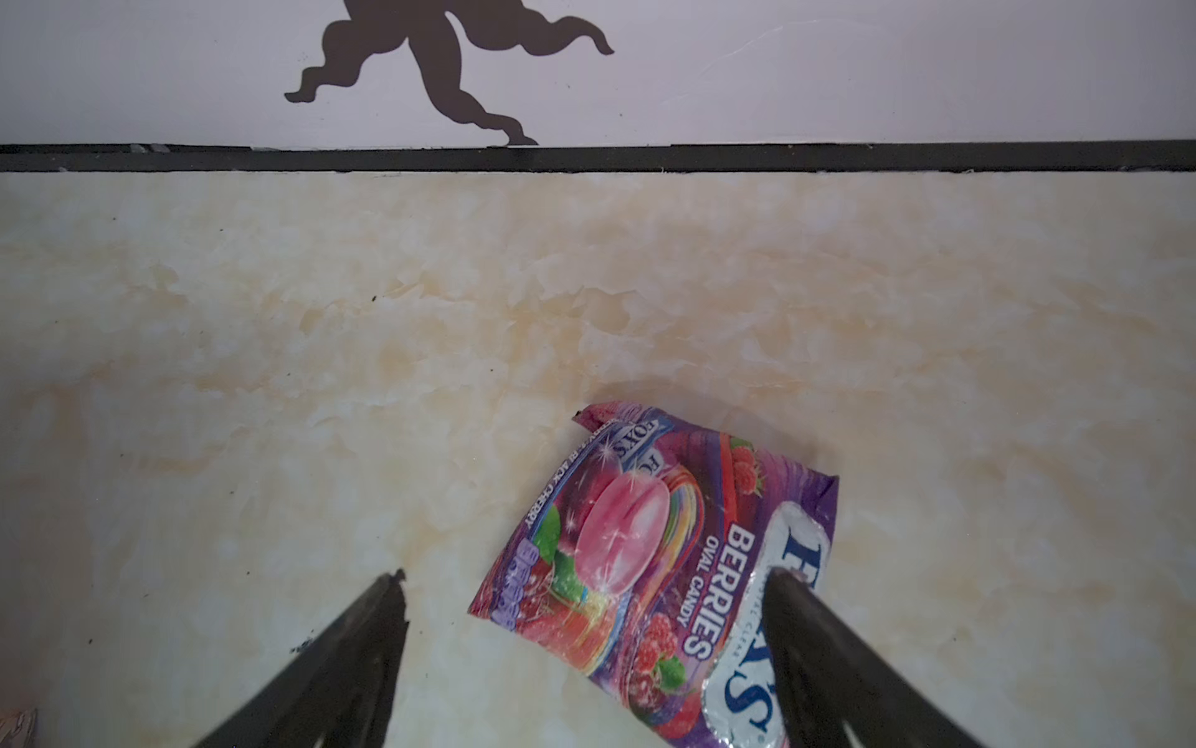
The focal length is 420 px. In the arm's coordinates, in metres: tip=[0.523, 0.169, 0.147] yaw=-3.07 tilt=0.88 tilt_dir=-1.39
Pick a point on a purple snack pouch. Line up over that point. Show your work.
Purple snack pouch: at (645, 546)
Spot straight below the gripper: (604, 572)
Offset right in the image ≈ 0.018 m
Offset up in the image ≈ 0.010 m
Image right, in the arm's axes = (cos(yaw), sin(yaw)) = (cos(-3.07), sin(-3.07)) = (-0.997, -0.072)
Image up, in the arm's axes = (-sin(yaw), cos(yaw)) = (0.072, -0.997)
Move = offset right * image right + offset up * image up = 0.018 * (-0.997, -0.072) + 0.010 * (0.072, -0.997) = (-0.017, -0.011) m
Goal = tip + move = (0.523, 0.169) + (-0.017, -0.011) = (0.506, 0.158) m
Distance to move = sqrt((-0.017)^2 + (-0.011)^2) = 0.02025 m
Lined up before the move (within 0.02 m)? 0.02025 >= 0.02, so no
